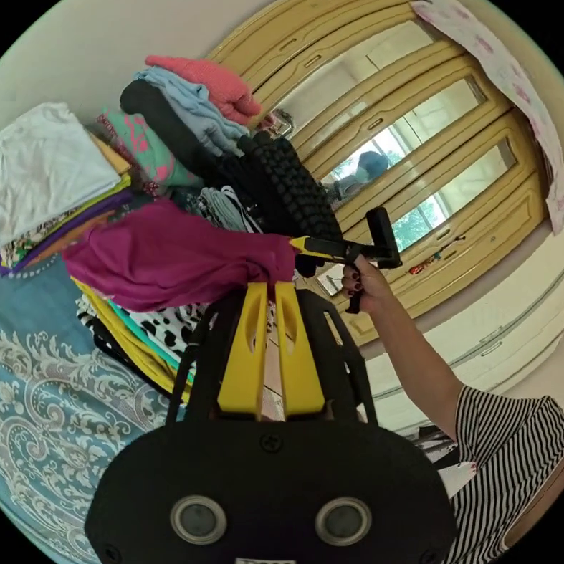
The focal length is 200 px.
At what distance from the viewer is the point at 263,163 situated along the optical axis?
0.59m

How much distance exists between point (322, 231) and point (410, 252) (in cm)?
90.5

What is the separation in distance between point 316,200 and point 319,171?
0.60 meters

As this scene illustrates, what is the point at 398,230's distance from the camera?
3.900 feet

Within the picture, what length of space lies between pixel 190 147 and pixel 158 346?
0.65 m

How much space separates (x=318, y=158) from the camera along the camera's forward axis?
105.6 centimetres

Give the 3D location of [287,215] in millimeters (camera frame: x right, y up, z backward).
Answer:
(18, 226, -668)

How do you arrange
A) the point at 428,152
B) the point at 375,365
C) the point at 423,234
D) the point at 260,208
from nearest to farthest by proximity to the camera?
the point at 260,208 < the point at 428,152 < the point at 423,234 < the point at 375,365

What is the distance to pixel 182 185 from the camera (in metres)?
0.70

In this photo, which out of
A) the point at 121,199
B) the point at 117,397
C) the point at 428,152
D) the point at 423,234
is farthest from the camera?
the point at 423,234

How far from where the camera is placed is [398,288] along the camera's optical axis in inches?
53.60

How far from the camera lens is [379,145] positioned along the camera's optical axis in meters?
0.97

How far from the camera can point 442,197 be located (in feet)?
3.31

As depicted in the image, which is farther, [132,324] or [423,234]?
[423,234]

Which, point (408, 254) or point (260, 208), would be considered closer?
point (260, 208)

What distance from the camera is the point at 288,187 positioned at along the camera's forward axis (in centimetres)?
60.7

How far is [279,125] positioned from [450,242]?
4.392 ft

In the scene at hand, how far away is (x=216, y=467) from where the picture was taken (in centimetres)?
3.8

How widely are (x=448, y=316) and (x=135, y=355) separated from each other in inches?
74.67

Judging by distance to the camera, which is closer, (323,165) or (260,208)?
(260,208)

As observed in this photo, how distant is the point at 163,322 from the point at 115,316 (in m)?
0.10

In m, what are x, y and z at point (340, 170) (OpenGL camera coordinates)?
(0.358, 0.680, -1.106)

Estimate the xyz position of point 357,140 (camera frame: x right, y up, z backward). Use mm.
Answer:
(441, 818, -964)
